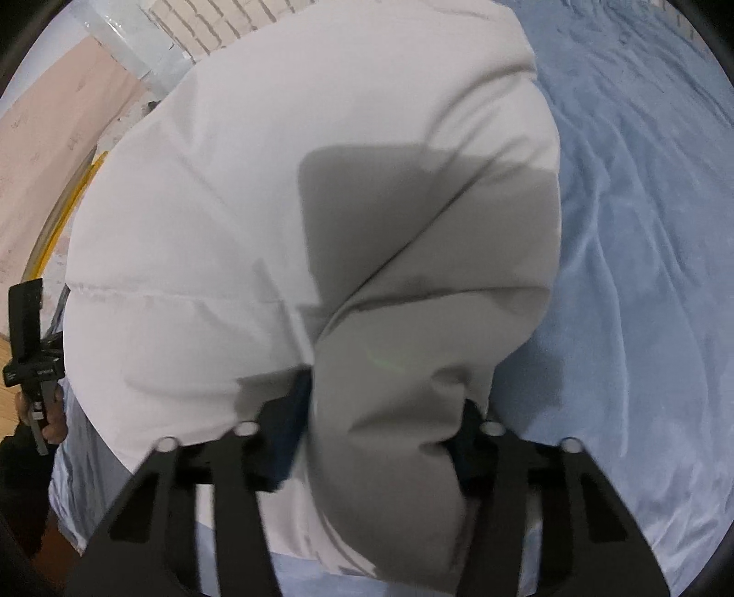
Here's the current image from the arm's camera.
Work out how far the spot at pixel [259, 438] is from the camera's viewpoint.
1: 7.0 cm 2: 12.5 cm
1
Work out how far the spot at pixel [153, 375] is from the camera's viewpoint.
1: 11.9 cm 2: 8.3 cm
1
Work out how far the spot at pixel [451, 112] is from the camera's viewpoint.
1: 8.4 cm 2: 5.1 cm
1
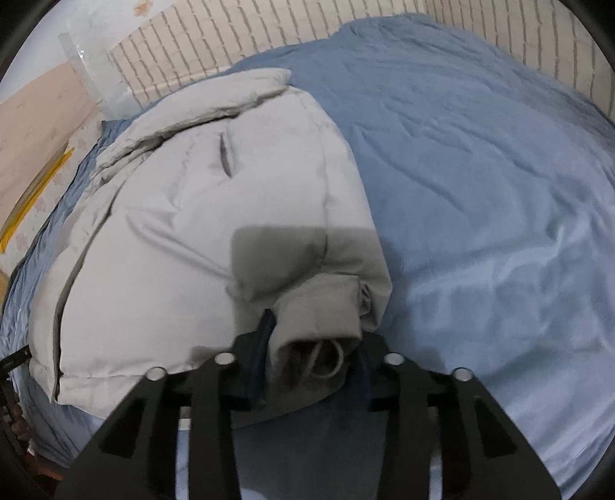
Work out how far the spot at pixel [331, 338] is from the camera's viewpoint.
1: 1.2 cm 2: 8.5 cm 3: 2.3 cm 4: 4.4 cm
2
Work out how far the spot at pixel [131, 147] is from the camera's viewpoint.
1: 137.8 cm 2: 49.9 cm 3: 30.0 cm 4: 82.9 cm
3
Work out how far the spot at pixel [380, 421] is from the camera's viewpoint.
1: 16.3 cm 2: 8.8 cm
2
